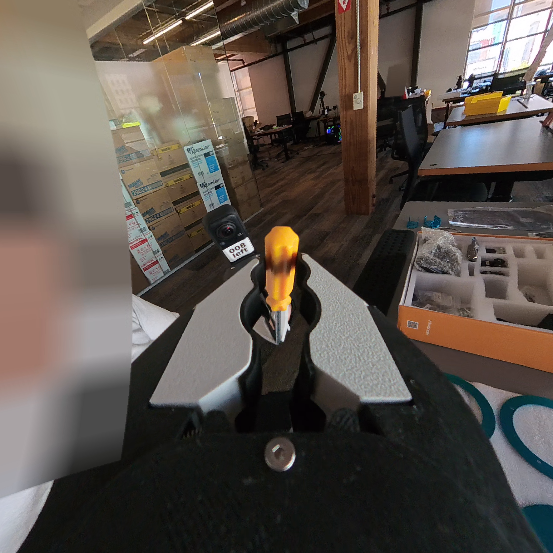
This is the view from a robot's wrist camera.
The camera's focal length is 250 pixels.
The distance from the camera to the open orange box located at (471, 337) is 17 in.
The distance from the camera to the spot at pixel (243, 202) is 132 in.
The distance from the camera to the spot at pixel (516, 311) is 18 in.
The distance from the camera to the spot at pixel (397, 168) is 162 in.
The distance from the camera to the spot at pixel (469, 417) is 2 in.
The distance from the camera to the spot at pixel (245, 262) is 14 in.
